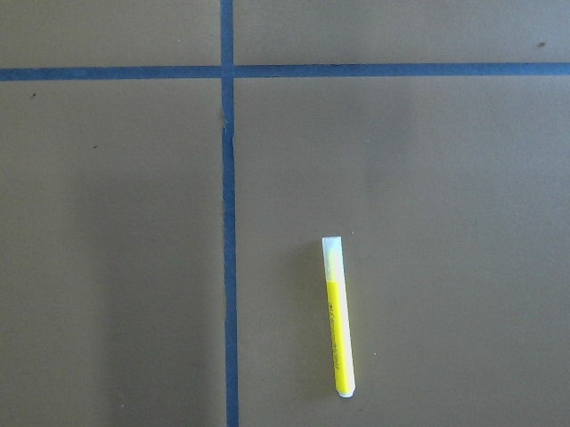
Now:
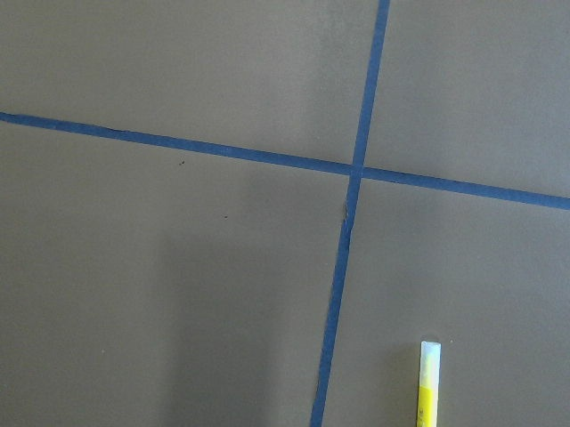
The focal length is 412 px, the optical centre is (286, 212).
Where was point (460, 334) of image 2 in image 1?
[360, 224]
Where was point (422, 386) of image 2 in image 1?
[328, 281]
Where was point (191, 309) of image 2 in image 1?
[80, 251]
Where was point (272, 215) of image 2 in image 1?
[145, 136]
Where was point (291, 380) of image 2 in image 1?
[199, 301]
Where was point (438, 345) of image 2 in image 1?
[339, 238]
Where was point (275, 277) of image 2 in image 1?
[162, 202]
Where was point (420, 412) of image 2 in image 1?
[330, 306]
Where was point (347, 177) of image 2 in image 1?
[219, 80]
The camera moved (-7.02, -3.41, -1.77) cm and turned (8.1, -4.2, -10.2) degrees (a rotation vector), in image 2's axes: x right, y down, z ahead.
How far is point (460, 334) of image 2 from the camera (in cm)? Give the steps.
Match in image 1: (360, 224)
Lens distortion: small
With the camera's turn undone = (360, 224) rotated by (-8.1, 4.2, 10.2) degrees = (384, 300)
Shift in x = 384 − 460 = -76 px
Pixels from centre = 384 − 286 = 98 px
Depth = (focal length × move right − pixels from centre × move ahead) ÷ shift = (412 × (-7.02) − 98 × (-1.77)) ÷ (-76) = (-2892.24 − (-173.46)) ÷ (-76) = -2718.78 ÷ (-76) = 35.8 cm
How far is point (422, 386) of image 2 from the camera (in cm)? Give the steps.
Match in image 1: (328, 281)
Lens distortion: small
With the camera's turn undone = (328, 281) rotated by (-8.1, 4.2, 10.2) degrees = (342, 353)
Shift in x = 342 − 422 = -80 px
Pixels from centre = 342 − 286 = 56 px
Depth = (focal length × move right − pixels from centre × move ahead) ÷ shift = (412 × (-7.02) − 56 × (-1.77)) ÷ (-80) = (-2892.24 − (-99.12)) ÷ (-80) = -2793.12 ÷ (-80) = 34.9 cm
